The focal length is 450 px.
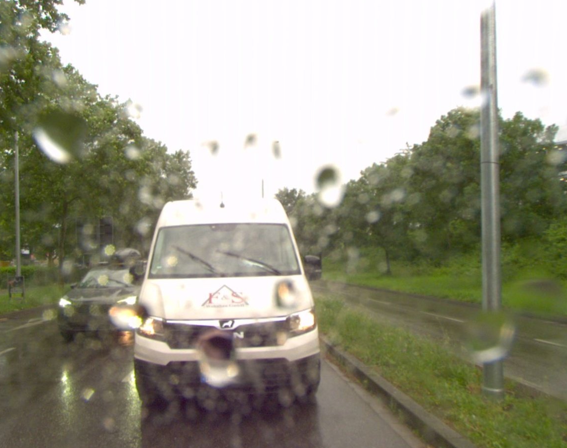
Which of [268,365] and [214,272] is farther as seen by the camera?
[214,272]

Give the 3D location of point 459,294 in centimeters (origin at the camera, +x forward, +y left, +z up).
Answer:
(2125, -775, -328)

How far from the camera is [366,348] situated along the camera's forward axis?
7283 mm

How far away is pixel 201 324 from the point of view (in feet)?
14.1

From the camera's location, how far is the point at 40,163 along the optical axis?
24623 mm

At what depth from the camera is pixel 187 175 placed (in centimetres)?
4892

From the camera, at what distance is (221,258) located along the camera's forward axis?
6.45 meters

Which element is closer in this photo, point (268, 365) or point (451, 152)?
point (268, 365)

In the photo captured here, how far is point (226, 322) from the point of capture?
424cm

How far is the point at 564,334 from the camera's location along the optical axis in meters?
14.2

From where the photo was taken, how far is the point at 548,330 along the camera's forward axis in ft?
48.6

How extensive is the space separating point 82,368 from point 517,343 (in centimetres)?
900

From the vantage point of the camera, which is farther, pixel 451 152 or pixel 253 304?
pixel 451 152

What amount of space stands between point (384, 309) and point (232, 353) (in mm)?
13970

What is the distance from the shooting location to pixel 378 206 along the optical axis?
37721mm

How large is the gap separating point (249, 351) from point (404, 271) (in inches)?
1599

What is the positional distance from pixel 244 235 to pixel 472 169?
2419 cm

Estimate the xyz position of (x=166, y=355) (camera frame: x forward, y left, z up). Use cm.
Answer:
(405, 112, -124)

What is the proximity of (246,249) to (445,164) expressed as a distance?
68.8ft

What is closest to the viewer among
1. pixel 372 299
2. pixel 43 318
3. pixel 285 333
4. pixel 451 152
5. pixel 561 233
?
pixel 285 333

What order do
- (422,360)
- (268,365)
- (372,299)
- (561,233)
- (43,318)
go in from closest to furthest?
1. (268,365)
2. (422,360)
3. (43,318)
4. (372,299)
5. (561,233)

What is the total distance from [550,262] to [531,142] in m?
8.41

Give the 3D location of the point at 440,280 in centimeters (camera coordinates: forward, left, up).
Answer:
(3142, -1017, -390)
